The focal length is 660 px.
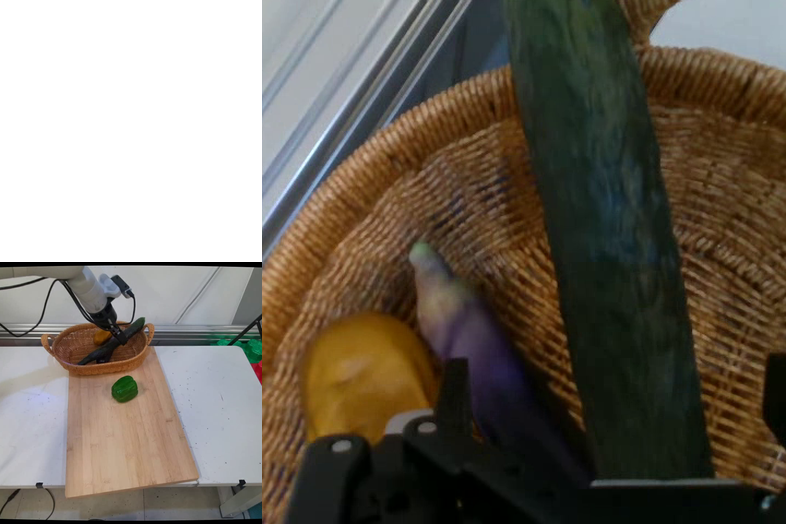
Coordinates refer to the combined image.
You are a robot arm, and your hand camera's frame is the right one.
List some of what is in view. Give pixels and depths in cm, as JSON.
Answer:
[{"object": "small purple eggplant", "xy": [470, 339], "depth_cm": 25.7}, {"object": "yellow-orange fruit", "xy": [365, 372], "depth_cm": 23.4}, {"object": "basket", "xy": [305, 241], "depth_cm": 24.3}, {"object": "cucumber", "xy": [604, 241], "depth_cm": 18.8}]

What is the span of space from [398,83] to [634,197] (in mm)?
237

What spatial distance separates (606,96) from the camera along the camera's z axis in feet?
0.62

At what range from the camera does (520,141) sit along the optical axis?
0.859 feet

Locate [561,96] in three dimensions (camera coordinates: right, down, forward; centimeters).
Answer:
(1.1, -4.8, 19.1)

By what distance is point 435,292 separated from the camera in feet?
0.85

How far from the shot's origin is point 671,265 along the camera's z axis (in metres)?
0.19

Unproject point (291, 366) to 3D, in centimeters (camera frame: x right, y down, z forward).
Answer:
(-9.1, 4.1, 25.5)

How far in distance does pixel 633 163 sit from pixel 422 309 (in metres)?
0.11

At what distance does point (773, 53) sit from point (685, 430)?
0.21 m

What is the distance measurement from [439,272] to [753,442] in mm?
142

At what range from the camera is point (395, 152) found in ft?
0.81

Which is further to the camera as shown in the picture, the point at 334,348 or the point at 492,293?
the point at 492,293

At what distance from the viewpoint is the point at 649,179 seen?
0.19 m

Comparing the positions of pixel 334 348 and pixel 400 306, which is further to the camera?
pixel 400 306

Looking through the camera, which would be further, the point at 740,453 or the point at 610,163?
the point at 740,453

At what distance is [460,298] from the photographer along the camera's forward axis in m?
0.26

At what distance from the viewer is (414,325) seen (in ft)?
0.89
